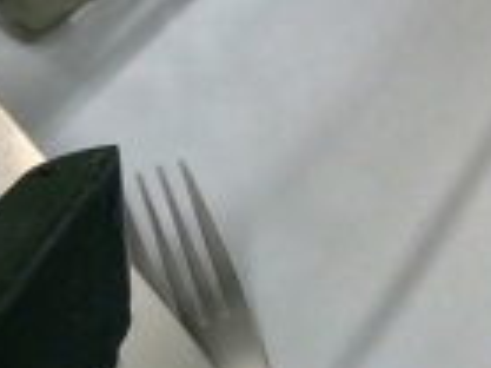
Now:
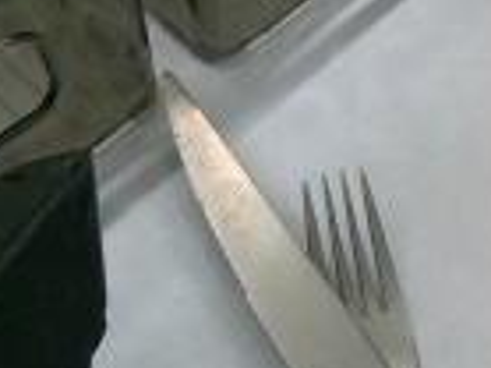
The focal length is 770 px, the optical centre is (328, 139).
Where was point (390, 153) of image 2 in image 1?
[233, 130]
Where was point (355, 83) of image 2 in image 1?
[193, 51]
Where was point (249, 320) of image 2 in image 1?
hidden
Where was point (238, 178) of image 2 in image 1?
hidden
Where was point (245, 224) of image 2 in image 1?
hidden
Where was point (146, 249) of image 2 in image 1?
out of view
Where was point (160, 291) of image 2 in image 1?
out of view
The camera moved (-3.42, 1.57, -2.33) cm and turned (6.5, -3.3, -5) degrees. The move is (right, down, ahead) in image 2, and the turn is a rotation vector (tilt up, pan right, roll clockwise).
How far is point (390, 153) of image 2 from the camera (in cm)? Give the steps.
In image 1: (233, 130)
Lens distortion: small
Without the rotation = (233, 130) rotated by (-6.5, 3.3, 5) degrees = (275, 211)
Disparity in x = 275 - 390 = -115 px
Pixels from centre = 275 - 328 = -53 px
Depth = (focal length * move right - pixels from centre * move ahead) / disparity = (770 * (-3.42) - (-53) * (-2.33)) / (-115) = (-2633.4 - 123.49) / (-115) = -2756.89 / (-115) = 24.0 cm
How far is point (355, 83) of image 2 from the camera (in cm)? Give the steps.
In image 1: (193, 51)
Lens distortion: small
Without the rotation = (193, 51) rotated by (-6.5, 3.3, 5) degrees = (243, 130)
Disparity in x = 243 - 355 = -112 px
Pixels from centre = 243 - 328 = -85 px
Depth = (focal length * move right - pixels from centre * move ahead) / disparity = (770 * (-3.42) - (-85) * (-2.33)) / (-112) = (-2633.4 - 198.05) / (-112) = -2831.45 / (-112) = 25.3 cm
